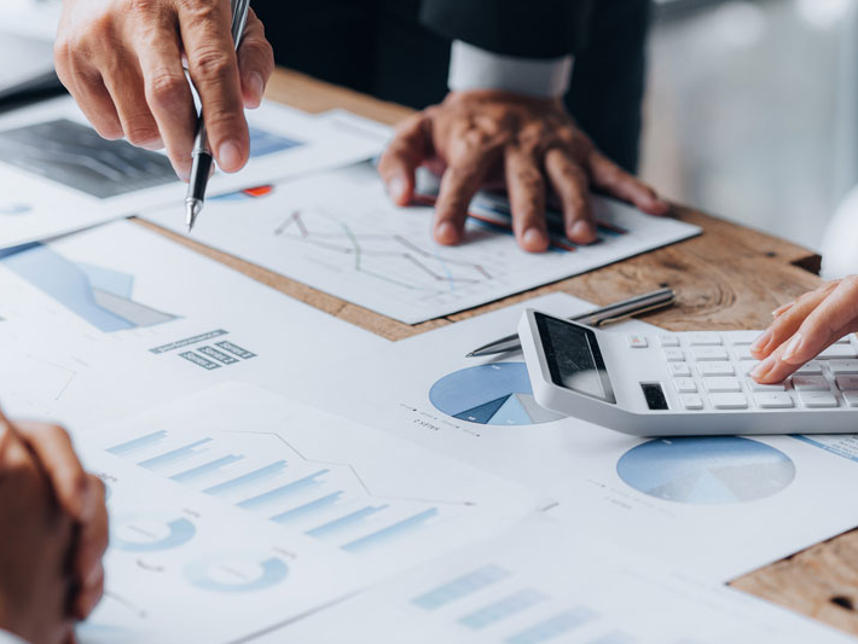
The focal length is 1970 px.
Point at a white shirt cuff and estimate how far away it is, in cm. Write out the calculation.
Pixel: (506, 73)
Edge pixels: (450, 65), (570, 80)
Size in the image = sqrt((570 - 450)^2 + (80 - 65)^2) = 121 px
Actual size: about 7.2 cm
Distance = focal length * actual size / size in the image = 1970 * 7.2 / 121 = 117.2 cm
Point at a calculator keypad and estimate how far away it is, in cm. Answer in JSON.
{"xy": [735, 365], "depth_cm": 85.2}
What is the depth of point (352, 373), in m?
0.87
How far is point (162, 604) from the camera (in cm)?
70.6
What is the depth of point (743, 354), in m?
0.86
